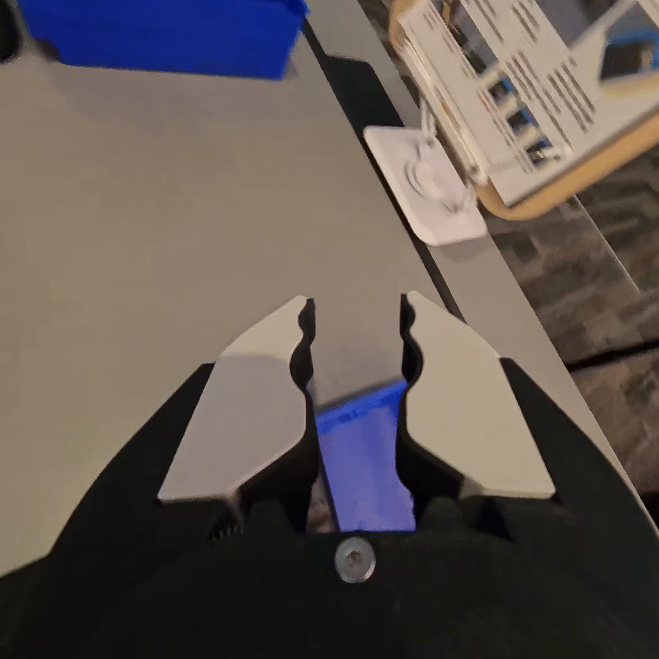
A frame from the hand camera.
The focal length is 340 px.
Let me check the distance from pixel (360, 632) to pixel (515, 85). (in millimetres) Roughly 471 millimetres.
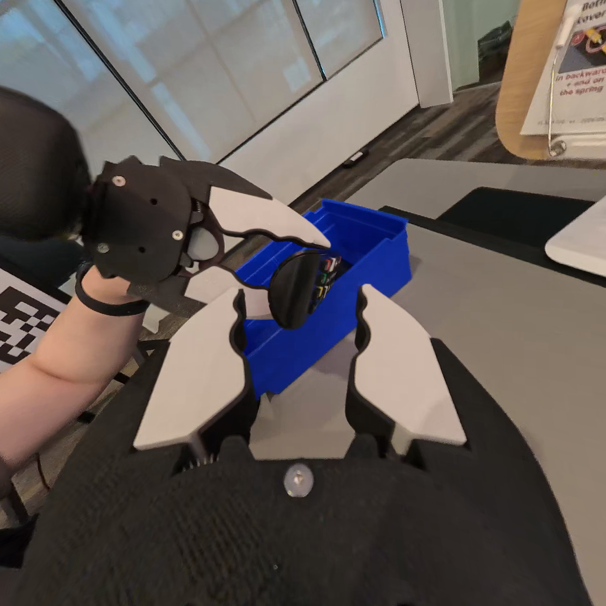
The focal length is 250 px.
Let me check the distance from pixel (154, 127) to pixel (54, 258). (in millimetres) Roughly 1715 millimetres.
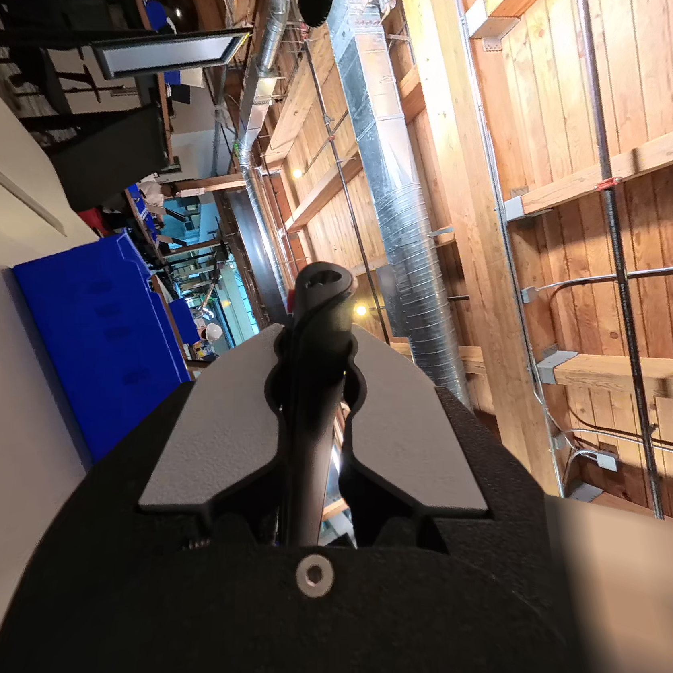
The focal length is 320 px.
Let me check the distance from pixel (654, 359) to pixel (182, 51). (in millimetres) Roughly 2966 millimetres.
